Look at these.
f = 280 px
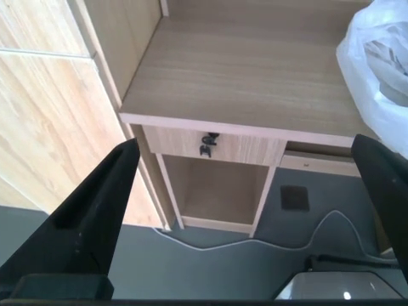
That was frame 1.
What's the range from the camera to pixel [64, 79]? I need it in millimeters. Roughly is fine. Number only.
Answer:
470
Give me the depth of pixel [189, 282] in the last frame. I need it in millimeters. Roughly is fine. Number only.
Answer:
984
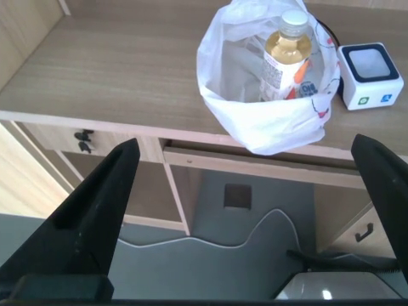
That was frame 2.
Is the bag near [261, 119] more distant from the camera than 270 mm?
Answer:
yep
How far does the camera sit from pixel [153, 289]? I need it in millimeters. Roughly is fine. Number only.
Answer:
980
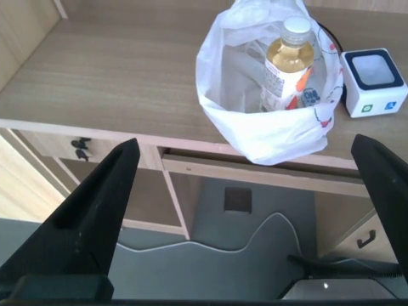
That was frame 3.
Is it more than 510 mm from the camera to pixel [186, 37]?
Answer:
yep
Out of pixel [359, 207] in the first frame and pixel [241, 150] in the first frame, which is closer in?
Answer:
pixel [241, 150] in the first frame
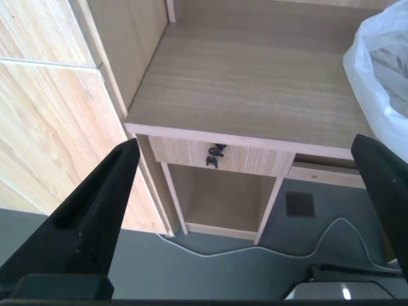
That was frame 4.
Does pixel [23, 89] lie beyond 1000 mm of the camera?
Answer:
nope
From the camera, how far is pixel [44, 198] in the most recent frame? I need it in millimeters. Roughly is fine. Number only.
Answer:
887
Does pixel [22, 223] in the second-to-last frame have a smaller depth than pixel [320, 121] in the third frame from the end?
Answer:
nope
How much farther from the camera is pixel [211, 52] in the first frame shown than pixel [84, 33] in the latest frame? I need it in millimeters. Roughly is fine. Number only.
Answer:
223
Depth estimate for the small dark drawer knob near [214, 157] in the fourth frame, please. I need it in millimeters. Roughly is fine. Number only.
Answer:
533
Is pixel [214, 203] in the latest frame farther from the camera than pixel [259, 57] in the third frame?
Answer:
yep
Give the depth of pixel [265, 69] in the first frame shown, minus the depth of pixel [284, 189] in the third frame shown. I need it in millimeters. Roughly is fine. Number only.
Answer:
-597
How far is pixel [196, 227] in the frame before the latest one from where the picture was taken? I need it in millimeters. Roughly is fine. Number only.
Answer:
1092
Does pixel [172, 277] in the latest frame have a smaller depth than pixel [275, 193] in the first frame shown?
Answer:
yep
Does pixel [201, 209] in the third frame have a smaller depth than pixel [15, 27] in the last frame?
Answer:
nope
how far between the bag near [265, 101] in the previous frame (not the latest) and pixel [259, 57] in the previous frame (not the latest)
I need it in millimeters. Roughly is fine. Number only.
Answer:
165
